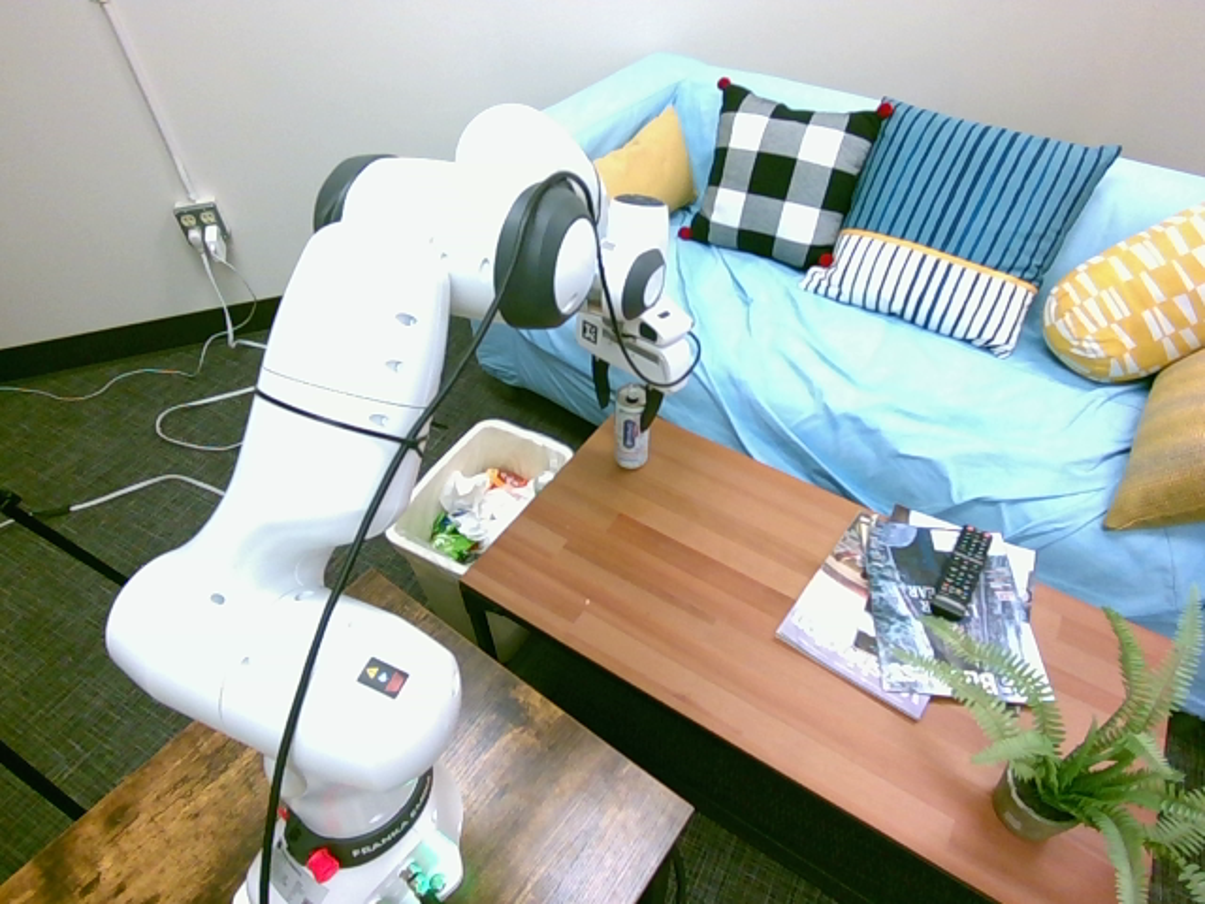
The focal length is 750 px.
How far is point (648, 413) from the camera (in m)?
1.119
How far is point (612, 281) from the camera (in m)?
0.894
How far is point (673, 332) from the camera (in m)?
1.006
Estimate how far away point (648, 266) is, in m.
0.902
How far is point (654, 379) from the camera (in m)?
1.064
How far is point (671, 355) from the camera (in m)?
1.016
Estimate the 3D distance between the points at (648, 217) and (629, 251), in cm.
6.3
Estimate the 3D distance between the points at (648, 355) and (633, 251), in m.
0.187
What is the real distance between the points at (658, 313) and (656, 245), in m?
0.104
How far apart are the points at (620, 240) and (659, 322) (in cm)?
13.9
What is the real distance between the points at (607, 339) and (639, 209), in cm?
22.3
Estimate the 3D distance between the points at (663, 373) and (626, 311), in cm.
15.8
